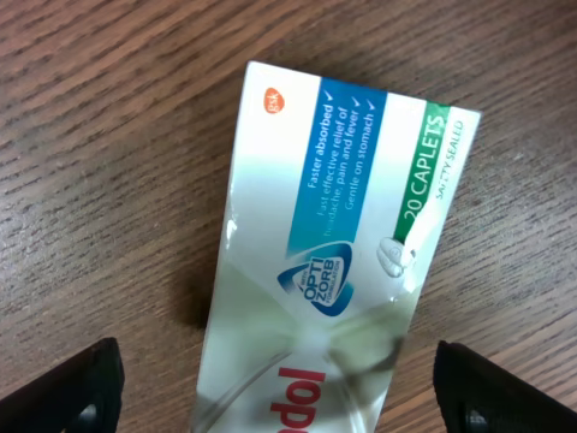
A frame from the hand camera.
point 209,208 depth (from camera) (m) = 0.108
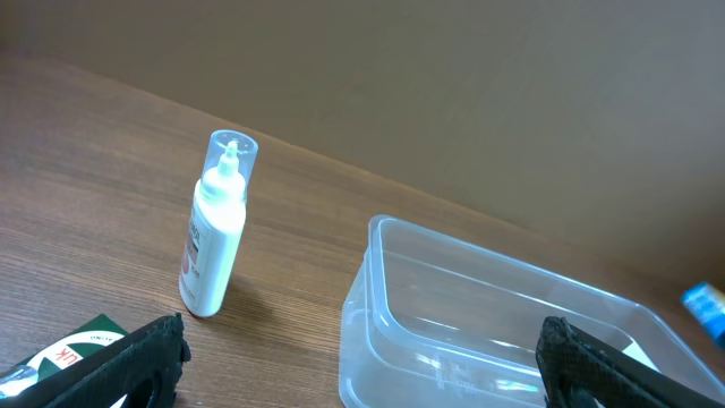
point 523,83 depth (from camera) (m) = 0.558
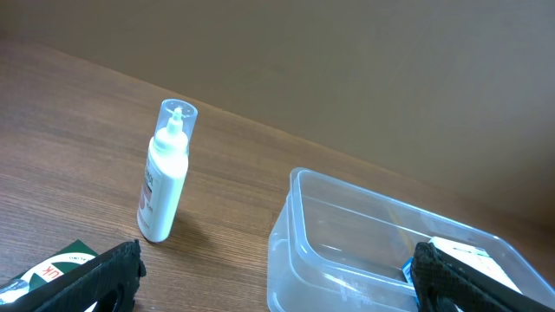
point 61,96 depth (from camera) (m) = 0.417
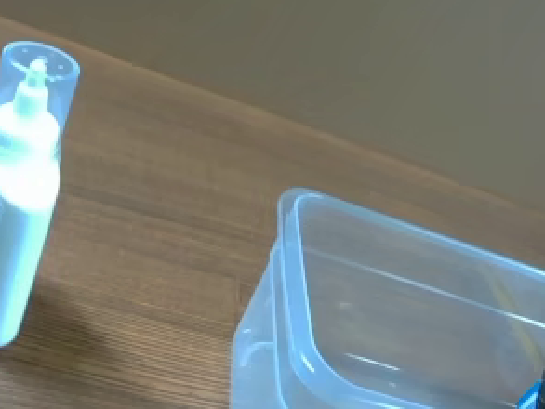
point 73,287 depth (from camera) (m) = 0.334
